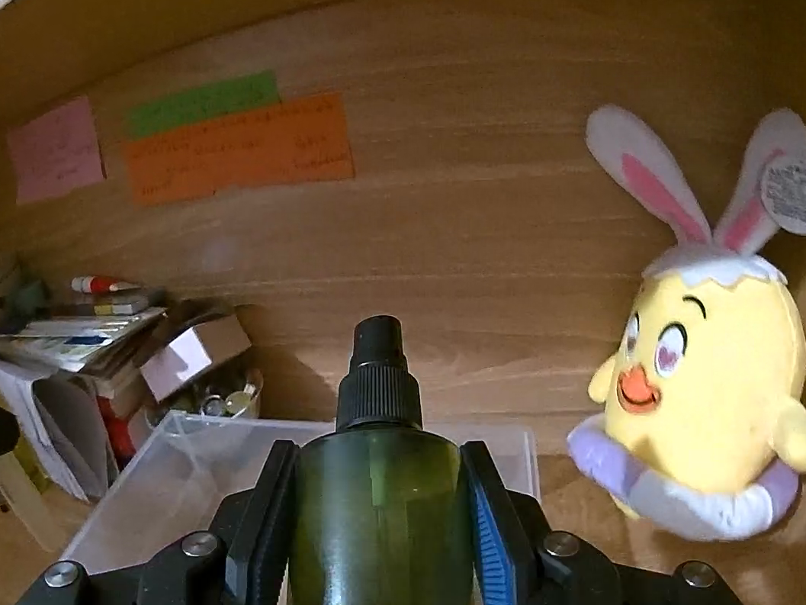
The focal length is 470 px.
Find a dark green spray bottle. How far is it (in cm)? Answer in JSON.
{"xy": [381, 558], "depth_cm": 8.2}
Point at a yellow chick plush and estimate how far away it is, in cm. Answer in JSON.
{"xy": [703, 440], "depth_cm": 20.2}
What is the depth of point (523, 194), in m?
0.314
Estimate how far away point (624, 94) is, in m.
0.258
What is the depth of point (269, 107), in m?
0.318
